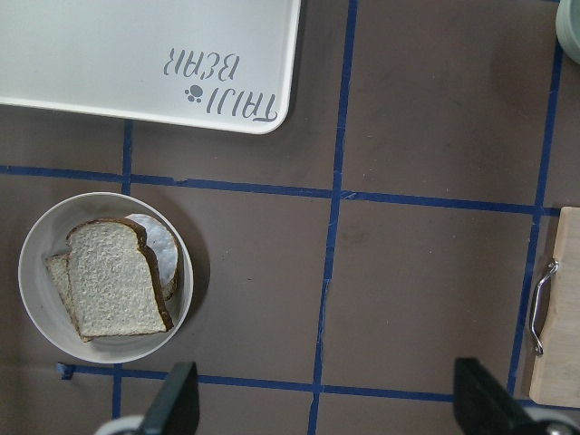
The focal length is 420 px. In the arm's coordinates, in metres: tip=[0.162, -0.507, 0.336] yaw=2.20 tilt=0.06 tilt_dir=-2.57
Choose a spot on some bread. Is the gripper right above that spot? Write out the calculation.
Bread: pixel (111, 296)
Going straight down, the gripper lands at: (304, 256)
Offset right in the image ~ -0.211 m
Offset up in the image ~ -0.036 m
Image right, in the arm's axes = (cos(yaw), sin(yaw)) = (cos(2.20), sin(2.20)) = (-0.589, 0.808)
Image up, in the arm's axes = (-sin(yaw), cos(yaw)) = (-0.808, -0.589)
Move = offset right * image right + offset up * image up = -0.211 * (-0.589, 0.808) + (-0.036) * (-0.808, -0.589) = (0.153, -0.149) m
New position = tip + move = (0.162, -0.507) + (0.153, -0.149) = (0.315, -0.656) m
Length of the move = sqrt(0.153**2 + (-0.149)**2) = 0.214 m
Lined up (within 0.02 m)? 0.214 >= 0.02, so no
